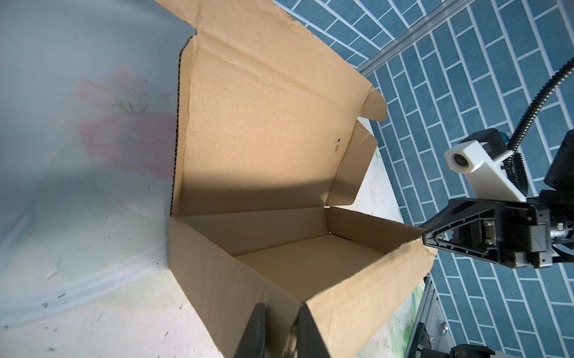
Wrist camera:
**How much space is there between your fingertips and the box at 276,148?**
roughly 158 millimetres

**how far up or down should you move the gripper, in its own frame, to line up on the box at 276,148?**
27 millimetres up

